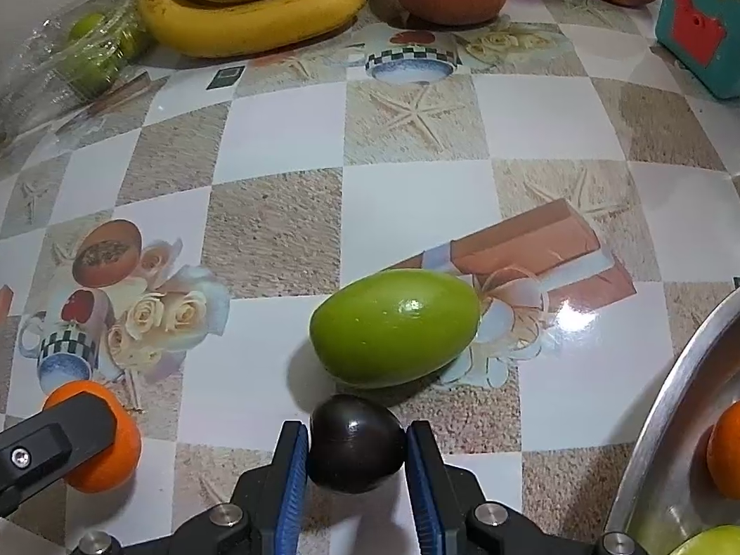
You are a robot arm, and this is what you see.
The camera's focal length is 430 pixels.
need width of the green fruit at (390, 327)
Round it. 3 centimeters
